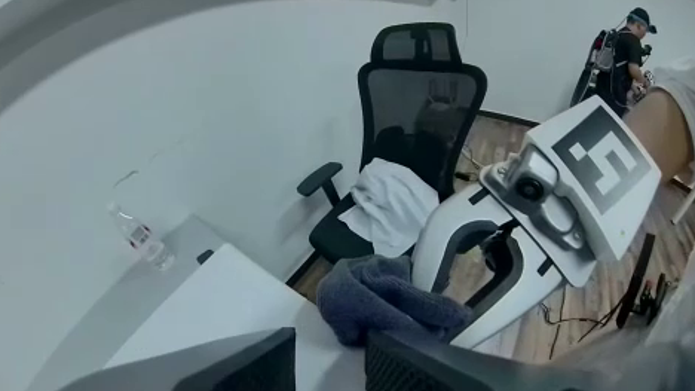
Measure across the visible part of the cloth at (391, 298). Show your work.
Physical size ≈ 7.2 cm
Edges: (316, 303), (444, 296)
Size in pixels = √((444 − 316)² + (303 − 296)²) = 128 px
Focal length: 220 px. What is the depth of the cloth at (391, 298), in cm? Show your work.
Depth = focal length × physical size / size in pixels = 220 × 7.2 / 128 = 12.4 cm
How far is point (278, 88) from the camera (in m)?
0.784
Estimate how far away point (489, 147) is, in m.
1.926
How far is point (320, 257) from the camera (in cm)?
138.0
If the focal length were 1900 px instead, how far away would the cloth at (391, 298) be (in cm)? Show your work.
Depth = focal length × physical size / size in pixels = 1900 × 7.2 / 128 = 106.9 cm
